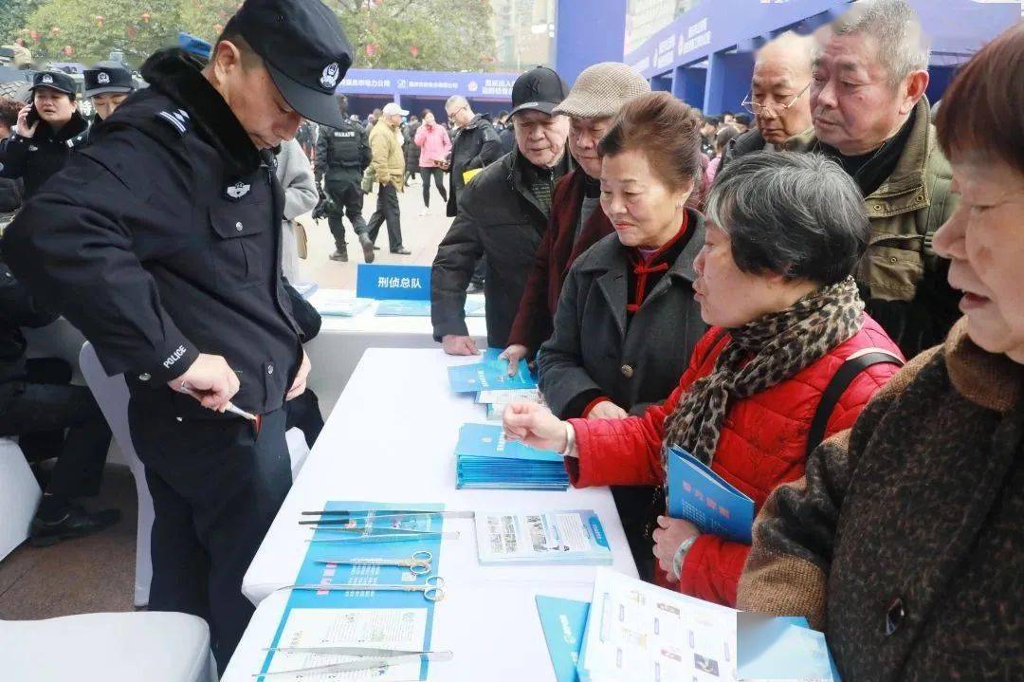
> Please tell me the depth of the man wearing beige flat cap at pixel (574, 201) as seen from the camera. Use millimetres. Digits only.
2172
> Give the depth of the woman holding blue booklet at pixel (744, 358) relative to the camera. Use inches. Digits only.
53.9
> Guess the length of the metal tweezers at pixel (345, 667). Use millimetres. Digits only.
262
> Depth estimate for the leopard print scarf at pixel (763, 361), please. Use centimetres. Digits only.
128.0
